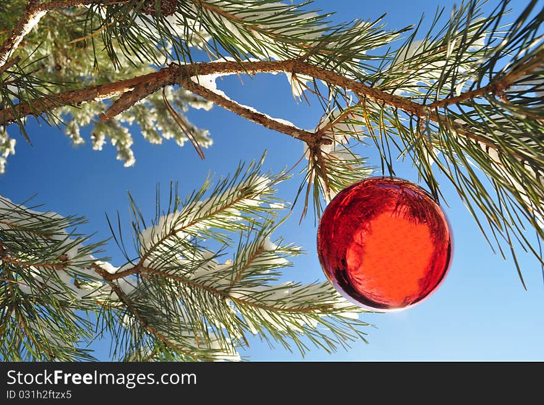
**Question:** Tell me how far into the scene the red christmas ornament at column 384, row 243 sits, measured from the camera. Answer in m.
**Answer:** 0.342 m

**Question:** depth of the surface at column 298, row 46
Answer in m.
**Answer:** 0.431 m

**Question:** The surface at column 362, row 219 from the red christmas ornament at column 384, row 243, distance? Answer in m.
**Answer:** 0.016 m

**Question:** Distance of the surface at column 335, row 221 from the lens? Answer in m.
**Answer:** 0.358 m

**Question:** I want to know how far the surface at column 400, row 246 is from the camera. Answer in m.
**Answer:** 0.342 m

**Question:** Looking at this photo, what's the depth of the surface at column 362, row 219? Answer in m.
**Answer:** 0.347 m

